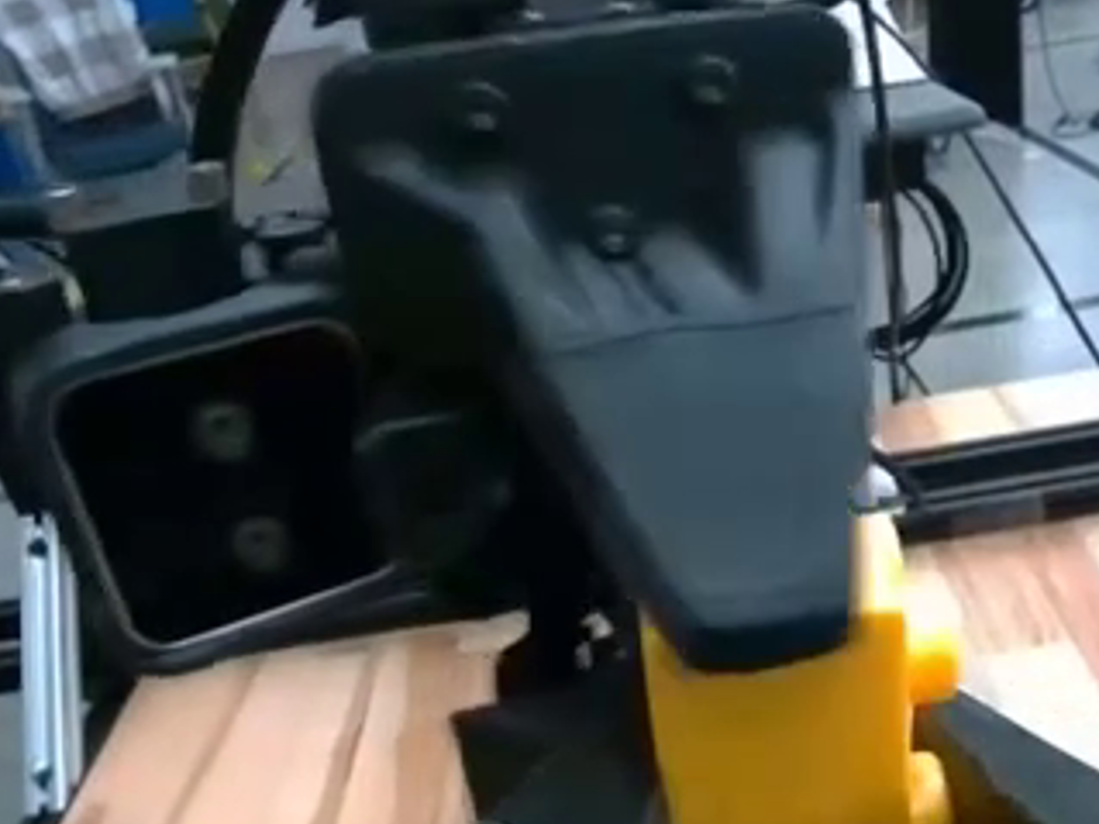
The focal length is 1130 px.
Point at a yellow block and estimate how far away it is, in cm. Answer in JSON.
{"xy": [783, 770], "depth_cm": 8.8}
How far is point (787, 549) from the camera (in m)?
0.078
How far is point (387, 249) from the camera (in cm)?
11.9
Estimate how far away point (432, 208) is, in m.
0.113
